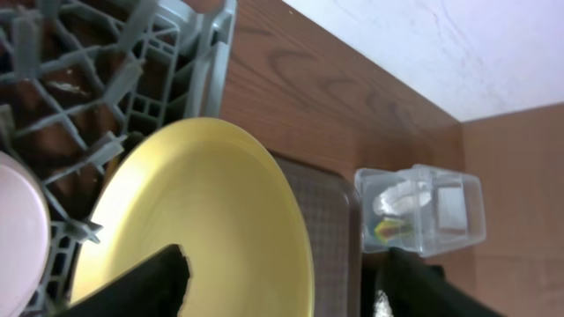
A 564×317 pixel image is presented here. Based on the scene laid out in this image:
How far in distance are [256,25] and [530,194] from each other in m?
0.85

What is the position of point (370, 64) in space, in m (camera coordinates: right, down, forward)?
(0.174, -0.190, 0.577)

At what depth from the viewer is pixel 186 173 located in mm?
195

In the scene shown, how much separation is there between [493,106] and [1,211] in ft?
3.23

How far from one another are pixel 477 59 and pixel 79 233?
693mm

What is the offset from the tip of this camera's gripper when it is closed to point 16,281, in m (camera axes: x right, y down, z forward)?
(-0.131, 0.027, 0.045)

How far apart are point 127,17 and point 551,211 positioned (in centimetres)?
99.8

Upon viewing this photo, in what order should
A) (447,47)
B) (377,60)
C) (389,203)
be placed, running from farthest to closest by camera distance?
(377,60), (447,47), (389,203)

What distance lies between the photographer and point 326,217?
0.42m

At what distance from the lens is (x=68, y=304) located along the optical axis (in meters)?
0.20

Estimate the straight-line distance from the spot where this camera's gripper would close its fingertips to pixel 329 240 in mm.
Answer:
339

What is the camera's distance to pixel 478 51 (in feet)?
1.77

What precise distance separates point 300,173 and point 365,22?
28.1 centimetres

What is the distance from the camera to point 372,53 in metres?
0.56

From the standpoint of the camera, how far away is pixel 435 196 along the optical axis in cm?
66.4

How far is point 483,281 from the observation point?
2.677 ft

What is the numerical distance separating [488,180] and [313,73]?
2.346 ft

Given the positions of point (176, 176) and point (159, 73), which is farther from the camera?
point (159, 73)

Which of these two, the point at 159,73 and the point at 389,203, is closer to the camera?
the point at 159,73

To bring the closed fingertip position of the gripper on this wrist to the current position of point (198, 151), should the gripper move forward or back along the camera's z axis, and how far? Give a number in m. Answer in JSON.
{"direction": "forward", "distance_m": 0.094}

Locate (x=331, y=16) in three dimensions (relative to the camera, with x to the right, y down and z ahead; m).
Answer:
(0.076, -0.229, 0.458)

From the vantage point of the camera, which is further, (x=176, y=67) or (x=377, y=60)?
(x=377, y=60)

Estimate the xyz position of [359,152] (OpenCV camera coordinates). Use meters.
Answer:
(0.134, -0.011, 0.507)

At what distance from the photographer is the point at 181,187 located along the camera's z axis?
197mm

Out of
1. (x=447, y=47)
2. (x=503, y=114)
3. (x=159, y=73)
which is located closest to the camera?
(x=159, y=73)

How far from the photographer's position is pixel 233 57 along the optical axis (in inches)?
13.79

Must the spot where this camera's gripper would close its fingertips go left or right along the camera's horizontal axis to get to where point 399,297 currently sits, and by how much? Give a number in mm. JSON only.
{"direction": "right", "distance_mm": 35}
